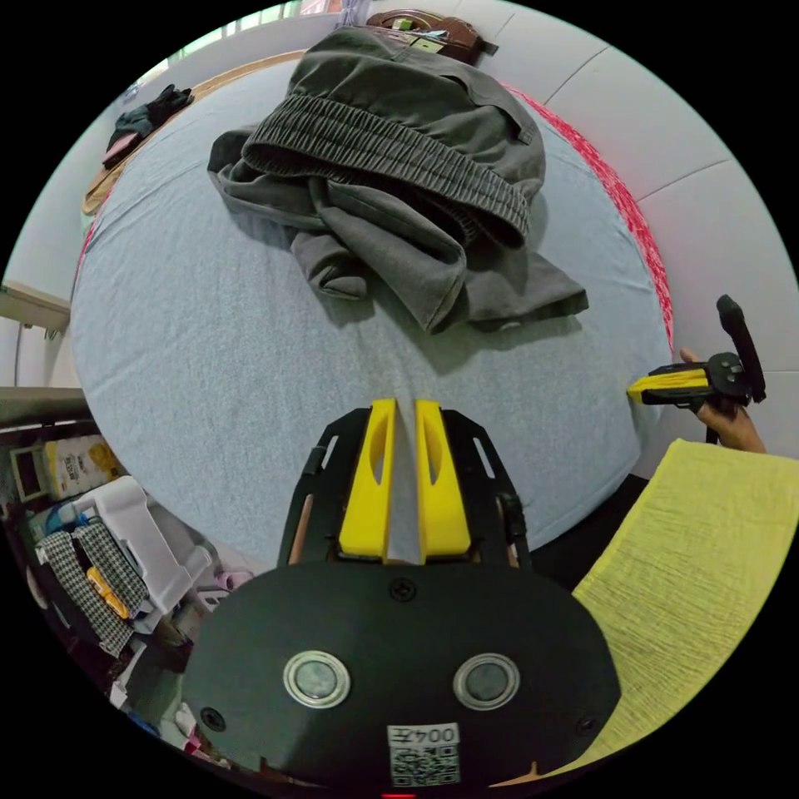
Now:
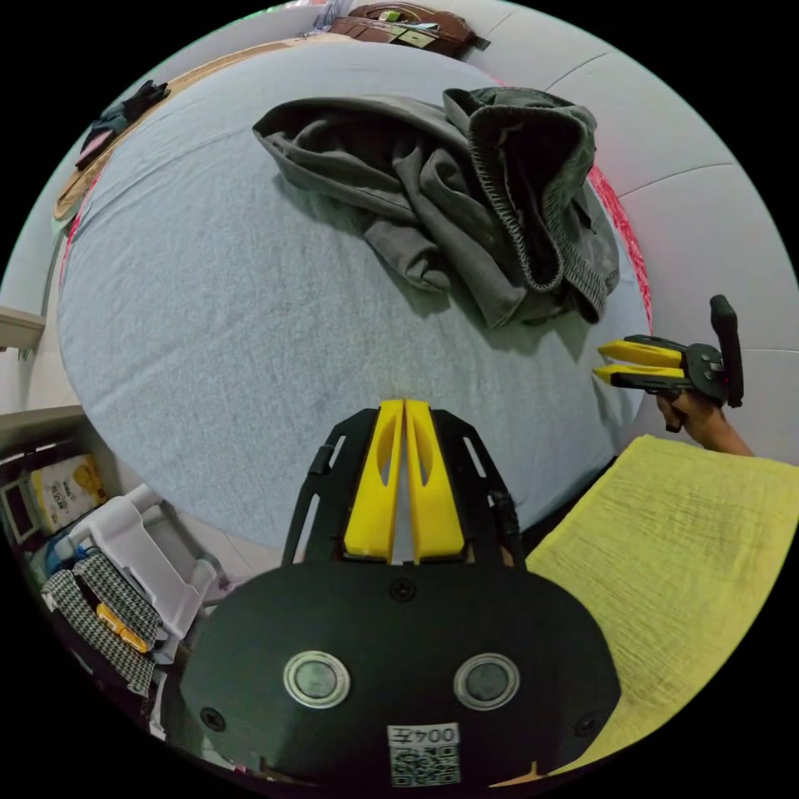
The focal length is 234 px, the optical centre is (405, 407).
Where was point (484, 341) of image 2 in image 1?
[417, 352]
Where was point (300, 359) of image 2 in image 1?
[223, 368]
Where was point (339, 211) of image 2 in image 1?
[275, 228]
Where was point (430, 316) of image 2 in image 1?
[348, 325]
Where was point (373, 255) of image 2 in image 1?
[297, 267]
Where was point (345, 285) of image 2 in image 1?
[267, 298]
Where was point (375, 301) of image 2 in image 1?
[292, 313]
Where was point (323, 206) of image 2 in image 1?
[262, 225]
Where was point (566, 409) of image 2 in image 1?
[537, 437]
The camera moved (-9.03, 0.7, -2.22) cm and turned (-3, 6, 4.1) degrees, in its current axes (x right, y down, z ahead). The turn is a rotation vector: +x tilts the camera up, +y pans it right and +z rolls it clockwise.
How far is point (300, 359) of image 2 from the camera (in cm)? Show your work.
Same point in image 1: (223, 368)
Lens distortion: too large to triangulate
Depth by eye ≈ 16.1 cm
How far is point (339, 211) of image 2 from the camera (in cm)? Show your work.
Same point in image 1: (275, 228)
Lens distortion: too large to triangulate
Depth by eye ≈ 15.9 cm
